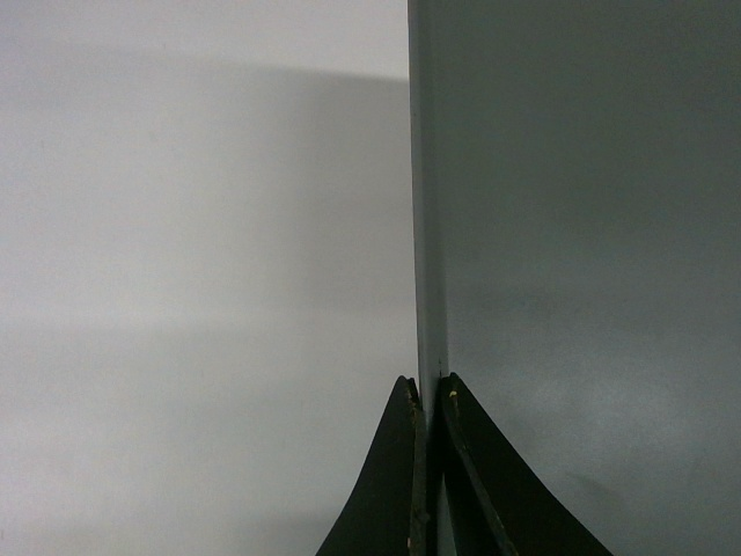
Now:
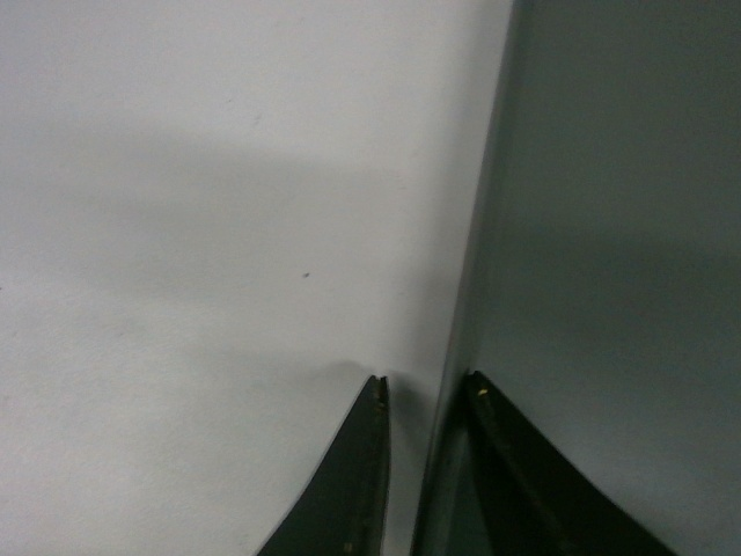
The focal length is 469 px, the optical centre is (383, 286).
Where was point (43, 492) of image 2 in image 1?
[109, 151]
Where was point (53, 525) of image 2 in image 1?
[116, 162]
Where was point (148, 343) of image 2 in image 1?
[146, 94]
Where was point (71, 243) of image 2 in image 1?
[102, 61]
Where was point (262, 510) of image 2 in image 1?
[206, 145]
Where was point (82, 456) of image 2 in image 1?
[124, 138]
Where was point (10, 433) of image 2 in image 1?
[90, 131]
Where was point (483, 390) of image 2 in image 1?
on the gripper
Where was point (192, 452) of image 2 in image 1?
[172, 130]
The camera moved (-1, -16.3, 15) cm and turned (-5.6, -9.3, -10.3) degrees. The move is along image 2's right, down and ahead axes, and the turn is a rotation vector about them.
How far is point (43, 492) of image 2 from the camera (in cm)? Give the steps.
Match in image 1: (109, 151)
Lens distortion: small
With the camera's turn undone = (109, 151) rotated by (5.6, 9.3, 10.3) degrees = (225, 73)
Disparity in y = 73 − 492 = -419 px
Pixels from centre = 73 − 286 = -213 px
Depth = (focal length × move down − pixels from centre × move ahead) ÷ disparity = (469 × (-16.3) − (-213) × 15) ÷ (-419) = (-7644.7 − (-3195)) ÷ (-419) = -4449.7 ÷ (-419) = 10.6 cm
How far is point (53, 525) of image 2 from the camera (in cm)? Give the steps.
Match in image 1: (116, 162)
Lens distortion: small
With the camera's turn undone = (116, 162) rotated by (5.6, 9.3, 10.3) degrees = (230, 84)
Disparity in y = 84 − 525 = -441 px
Pixels from centre = 84 − 286 = -202 px
Depth = (focal length × move down − pixels from centre × move ahead) ÷ disparity = (469 × (-16.3) − (-202) × 15) ÷ (-441) = (-7644.7 − (-3030)) ÷ (-441) = -4614.7 ÷ (-441) = 10.5 cm
